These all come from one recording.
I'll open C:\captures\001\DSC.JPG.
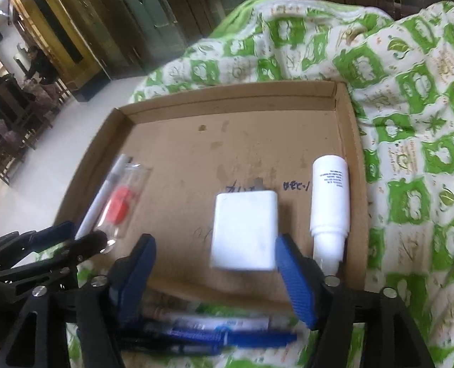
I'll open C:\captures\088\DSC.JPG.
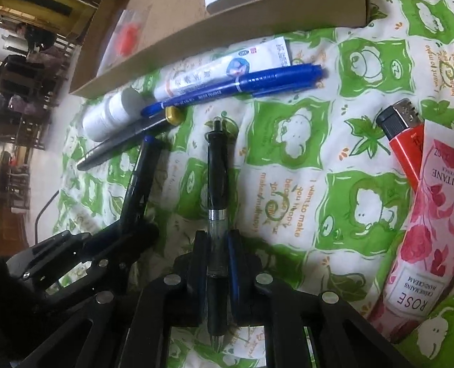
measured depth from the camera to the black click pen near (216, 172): 114 mm
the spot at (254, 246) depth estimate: 111 mm
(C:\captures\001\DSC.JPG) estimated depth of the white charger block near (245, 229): 145 mm
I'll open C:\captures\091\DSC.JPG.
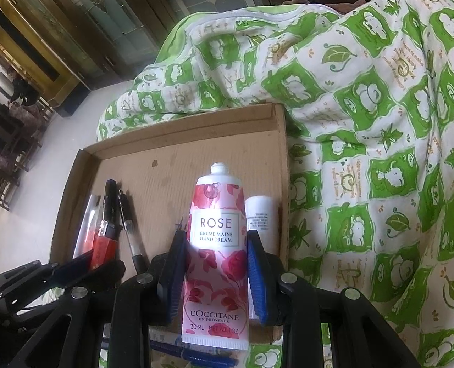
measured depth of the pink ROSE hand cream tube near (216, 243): 100 mm
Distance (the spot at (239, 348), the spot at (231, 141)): 195 mm
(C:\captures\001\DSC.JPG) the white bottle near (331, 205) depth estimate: 136 mm
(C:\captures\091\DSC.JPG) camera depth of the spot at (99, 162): 309 mm
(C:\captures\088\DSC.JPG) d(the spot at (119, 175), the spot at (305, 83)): 158 mm
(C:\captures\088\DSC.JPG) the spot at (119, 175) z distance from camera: 172 mm
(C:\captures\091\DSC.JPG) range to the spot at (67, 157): 1493 mm
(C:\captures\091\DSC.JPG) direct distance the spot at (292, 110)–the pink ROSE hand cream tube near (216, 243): 140 mm
